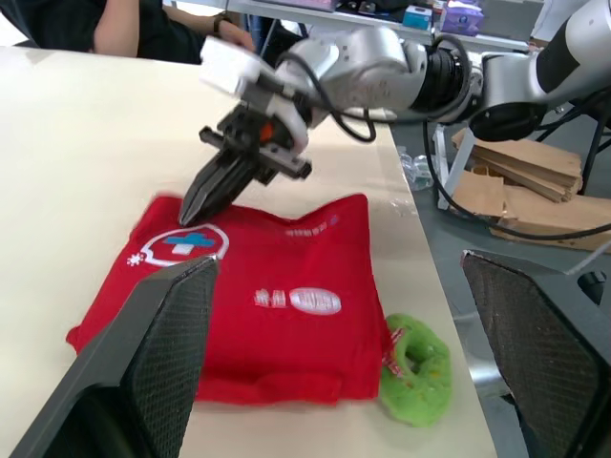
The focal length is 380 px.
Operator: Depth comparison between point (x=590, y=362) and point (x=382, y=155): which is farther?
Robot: point (x=382, y=155)
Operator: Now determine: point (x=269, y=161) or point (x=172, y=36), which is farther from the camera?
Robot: point (x=172, y=36)
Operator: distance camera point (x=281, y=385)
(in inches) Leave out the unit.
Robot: 8.3
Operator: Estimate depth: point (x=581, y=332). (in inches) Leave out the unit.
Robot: 2.4
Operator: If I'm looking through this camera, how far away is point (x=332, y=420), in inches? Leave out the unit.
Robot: 9.1
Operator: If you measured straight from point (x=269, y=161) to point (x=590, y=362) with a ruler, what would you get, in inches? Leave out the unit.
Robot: 9.8
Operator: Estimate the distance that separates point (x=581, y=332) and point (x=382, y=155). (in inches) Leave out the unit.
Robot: 17.2
